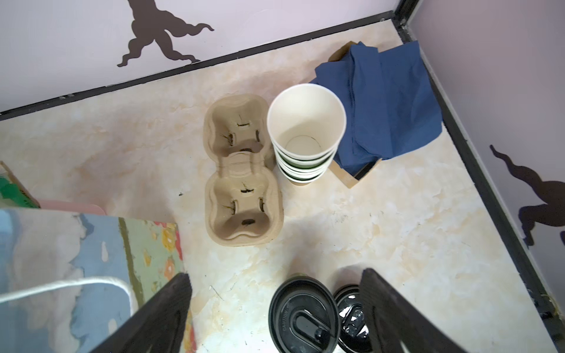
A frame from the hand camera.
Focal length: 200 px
When the gripper slides sideways to push the brown pulp cup carrier, which side of the gripper trails, left or right, from the camera's view?
Answer: right
If the brown pulp cup carrier slid a bit rightward in the camera's view, would the room between it and the gripper become smaller or larger?
Answer: smaller
With the gripper at the image centre, which of its sides is more likely to bump the blue cloth at column 381, row 86, right or left?
Answer: right
